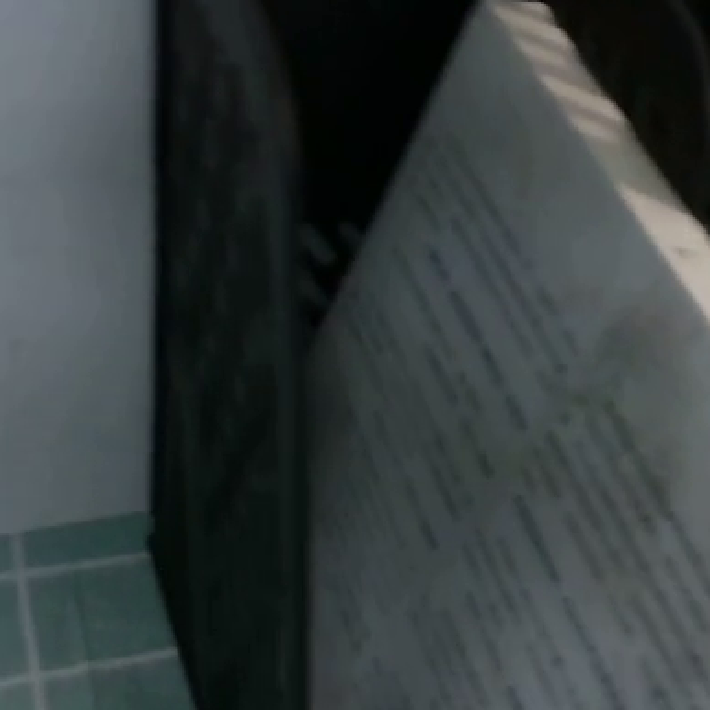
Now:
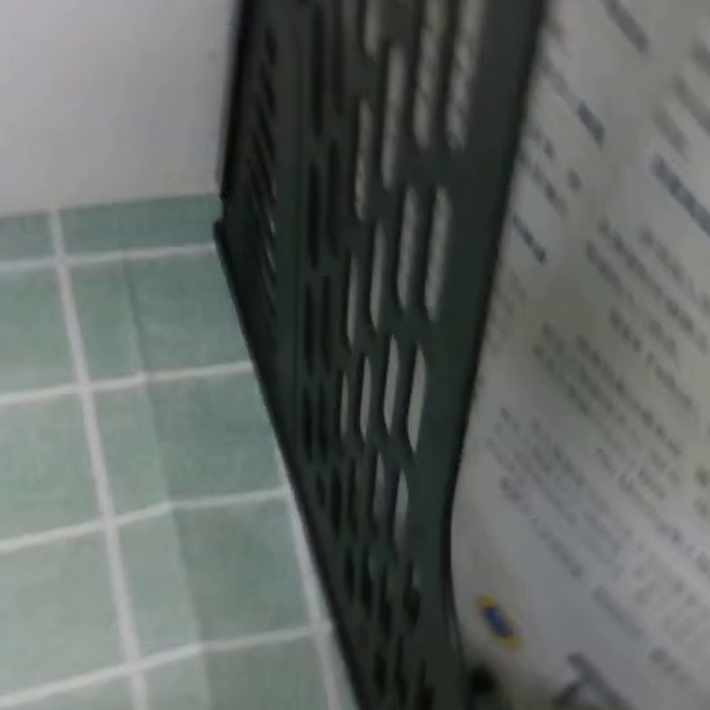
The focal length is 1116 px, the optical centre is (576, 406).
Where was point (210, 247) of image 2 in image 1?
[143, 555]
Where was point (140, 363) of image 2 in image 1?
[84, 654]
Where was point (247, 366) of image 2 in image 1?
[173, 653]
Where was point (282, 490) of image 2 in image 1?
out of view
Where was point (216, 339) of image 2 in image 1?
[148, 631]
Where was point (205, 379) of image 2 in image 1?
[137, 664]
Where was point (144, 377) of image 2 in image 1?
[86, 666]
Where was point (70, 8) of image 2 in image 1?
[34, 380]
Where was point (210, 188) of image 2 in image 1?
[143, 508]
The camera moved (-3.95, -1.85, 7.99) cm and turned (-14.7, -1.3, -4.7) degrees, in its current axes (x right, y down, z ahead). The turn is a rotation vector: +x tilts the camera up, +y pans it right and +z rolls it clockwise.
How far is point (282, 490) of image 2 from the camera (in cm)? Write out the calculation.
Same point in image 1: out of view, so can't triangulate
Depth by eye ≈ 33.7 cm
